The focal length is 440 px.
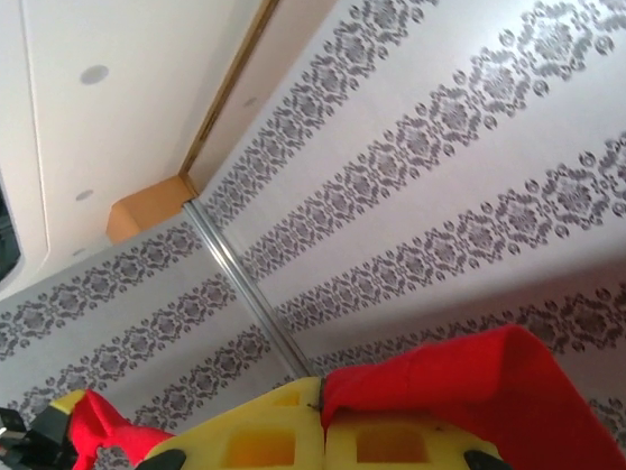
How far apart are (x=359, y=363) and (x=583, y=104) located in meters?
0.60

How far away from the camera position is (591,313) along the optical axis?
46.4 cm

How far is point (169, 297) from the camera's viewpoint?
2.948 ft

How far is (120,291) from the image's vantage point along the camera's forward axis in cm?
85.6

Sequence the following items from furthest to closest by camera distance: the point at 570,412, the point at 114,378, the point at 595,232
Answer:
the point at 114,378 > the point at 595,232 > the point at 570,412

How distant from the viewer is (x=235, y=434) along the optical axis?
2.77 inches

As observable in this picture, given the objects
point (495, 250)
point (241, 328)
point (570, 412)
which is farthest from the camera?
point (241, 328)

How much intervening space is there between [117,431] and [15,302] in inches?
13.80

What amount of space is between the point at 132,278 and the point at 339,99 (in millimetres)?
556

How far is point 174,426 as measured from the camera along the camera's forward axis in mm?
828

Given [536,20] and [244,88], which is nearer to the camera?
[536,20]

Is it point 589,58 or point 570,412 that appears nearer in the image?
point 570,412

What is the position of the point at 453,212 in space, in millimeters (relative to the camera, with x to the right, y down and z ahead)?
(171, -27, 531)

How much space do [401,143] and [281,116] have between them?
0.21m

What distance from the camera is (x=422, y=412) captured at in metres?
0.07

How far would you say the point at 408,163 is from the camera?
544 mm

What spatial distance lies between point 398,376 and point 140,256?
0.90 m

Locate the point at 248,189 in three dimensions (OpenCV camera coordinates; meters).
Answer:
(-0.119, -0.085, 0.822)

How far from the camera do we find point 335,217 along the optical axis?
0.69 metres

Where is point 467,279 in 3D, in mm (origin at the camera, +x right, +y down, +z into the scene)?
(199, 58, 563)

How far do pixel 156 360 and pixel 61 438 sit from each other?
30.1cm

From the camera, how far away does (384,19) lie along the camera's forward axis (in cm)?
47.9

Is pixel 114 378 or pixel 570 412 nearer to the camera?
pixel 570 412
